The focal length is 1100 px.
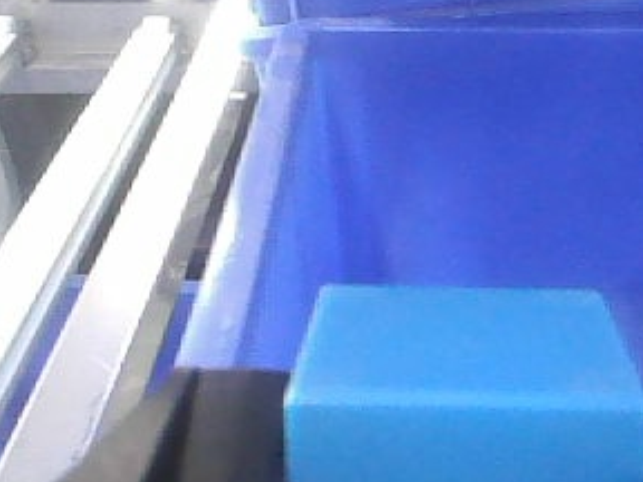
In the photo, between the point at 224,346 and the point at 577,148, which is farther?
the point at 577,148

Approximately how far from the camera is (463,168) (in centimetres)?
61.2

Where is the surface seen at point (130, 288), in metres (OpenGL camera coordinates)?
(-0.107, -0.027, -0.636)

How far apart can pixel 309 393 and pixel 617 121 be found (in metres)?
0.522

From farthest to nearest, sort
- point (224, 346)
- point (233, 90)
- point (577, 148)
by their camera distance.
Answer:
point (233, 90), point (577, 148), point (224, 346)

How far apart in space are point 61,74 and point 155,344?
0.553 m

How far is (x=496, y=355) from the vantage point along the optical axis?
0.351ft

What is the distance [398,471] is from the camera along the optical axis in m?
0.102

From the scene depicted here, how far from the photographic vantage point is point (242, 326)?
0.357 m

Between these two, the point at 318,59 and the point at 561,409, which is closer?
the point at 561,409

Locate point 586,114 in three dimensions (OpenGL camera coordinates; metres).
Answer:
(0.144, 0.069, -0.592)

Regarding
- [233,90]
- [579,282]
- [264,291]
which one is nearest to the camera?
[264,291]

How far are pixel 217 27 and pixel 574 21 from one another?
20.60 inches

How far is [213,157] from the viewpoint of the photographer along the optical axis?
2.582 feet

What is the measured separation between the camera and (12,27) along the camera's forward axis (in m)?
1.065

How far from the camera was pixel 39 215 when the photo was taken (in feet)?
2.544

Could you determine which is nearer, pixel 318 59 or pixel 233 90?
pixel 318 59

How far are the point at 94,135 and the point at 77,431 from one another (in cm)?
38.7

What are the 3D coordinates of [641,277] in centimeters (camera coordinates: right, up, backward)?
(18.8, -2.2, -63.6)

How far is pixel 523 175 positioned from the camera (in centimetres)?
61.1

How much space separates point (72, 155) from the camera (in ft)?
2.777

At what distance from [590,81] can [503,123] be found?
0.172 feet

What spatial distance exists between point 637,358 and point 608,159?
11.1 cm
